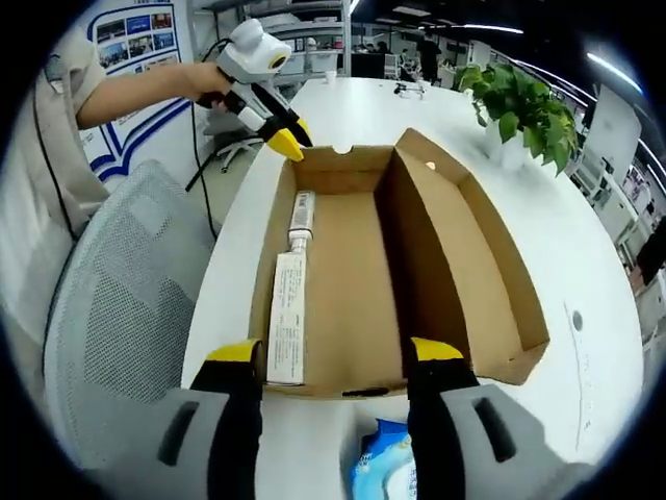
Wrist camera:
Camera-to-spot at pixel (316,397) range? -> 11.0 cm
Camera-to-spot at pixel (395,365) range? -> 19.2 cm
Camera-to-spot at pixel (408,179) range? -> 24.4 cm
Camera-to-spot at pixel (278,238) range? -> 22.5 cm
